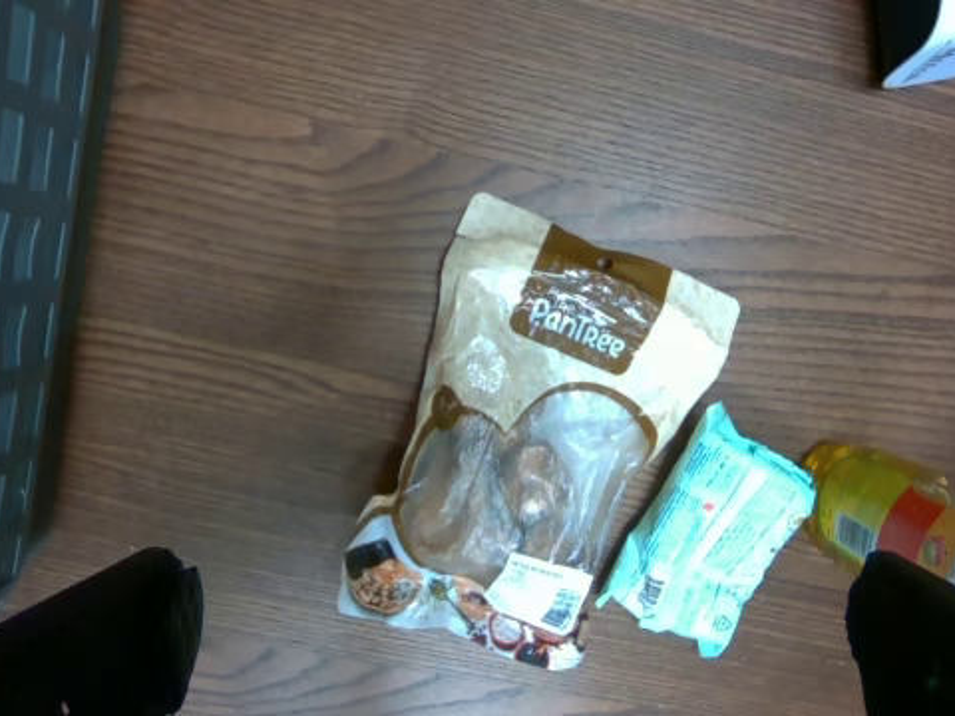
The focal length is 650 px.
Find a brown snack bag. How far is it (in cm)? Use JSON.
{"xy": [581, 335], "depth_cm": 33.7}
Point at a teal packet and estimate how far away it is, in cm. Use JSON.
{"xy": [727, 514], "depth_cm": 33.9}
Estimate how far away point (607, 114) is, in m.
0.343
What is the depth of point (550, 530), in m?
0.329
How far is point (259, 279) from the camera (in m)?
0.337
